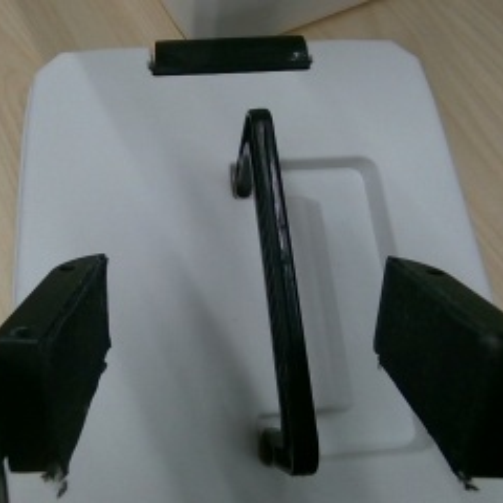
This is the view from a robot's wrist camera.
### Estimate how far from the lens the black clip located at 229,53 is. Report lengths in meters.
0.198 meters

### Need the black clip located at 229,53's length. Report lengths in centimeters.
6.8 centimeters

